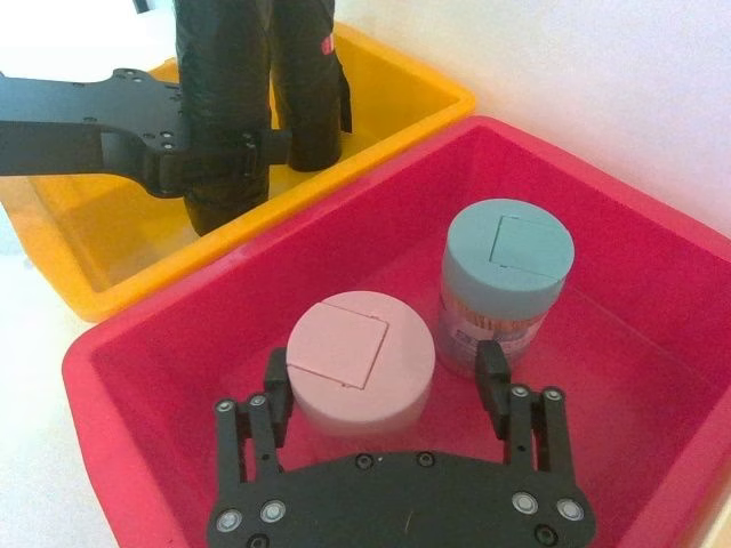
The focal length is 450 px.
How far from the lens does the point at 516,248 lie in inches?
6.55

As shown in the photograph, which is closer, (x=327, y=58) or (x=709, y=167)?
(x=709, y=167)

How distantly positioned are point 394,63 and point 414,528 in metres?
0.268

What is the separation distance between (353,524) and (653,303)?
0.641 feet

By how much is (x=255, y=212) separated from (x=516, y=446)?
14.2cm

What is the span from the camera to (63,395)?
0.228 meters

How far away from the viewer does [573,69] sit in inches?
9.42

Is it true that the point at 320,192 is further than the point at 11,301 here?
No

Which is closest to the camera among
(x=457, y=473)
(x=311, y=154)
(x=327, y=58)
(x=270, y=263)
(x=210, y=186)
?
(x=457, y=473)

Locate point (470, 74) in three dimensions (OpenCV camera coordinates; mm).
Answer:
(67, -130, 293)

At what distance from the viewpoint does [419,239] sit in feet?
0.898

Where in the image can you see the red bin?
(548, 150)

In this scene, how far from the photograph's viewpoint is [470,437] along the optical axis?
214 millimetres

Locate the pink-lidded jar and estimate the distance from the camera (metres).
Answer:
(360, 365), 0.152 metres

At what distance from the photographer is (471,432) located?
0.707 feet

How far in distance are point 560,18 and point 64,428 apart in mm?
324

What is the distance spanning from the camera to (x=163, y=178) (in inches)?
8.13

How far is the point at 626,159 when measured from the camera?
243 mm

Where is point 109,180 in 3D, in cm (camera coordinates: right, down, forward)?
(-18.2, -6.5, 31.3)
